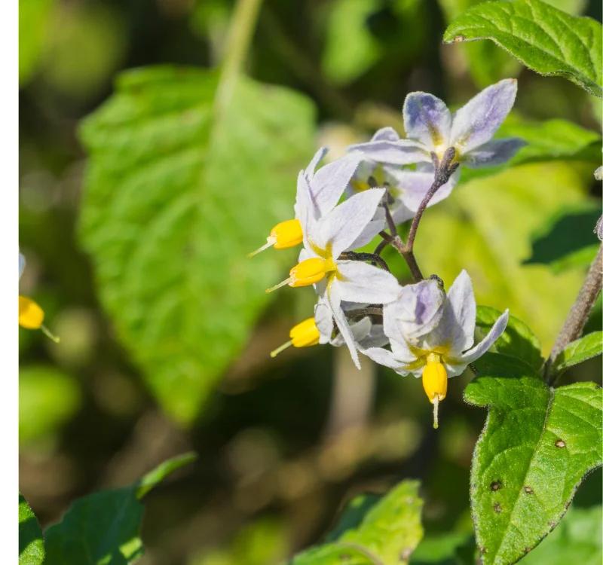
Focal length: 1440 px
Estimate depth: the white petal @ (342, 322). Tell me briefly. Answer: The white petal @ (342, 322) is at a depth of 4.5 inches.
So how far away from us is pixel (555, 54) in this picture? Tell me briefly. Answer: Pixel (555, 54) appears at a camera distance of 4.9 inches.
Is the flower cluster at less than 4 inches from the camera? Answer: no
Give me the range from the camera to pixel (455, 30). Tell me briefly. Answer: From where the picture was taken, pixel (455, 30) is about 4.7 inches away.
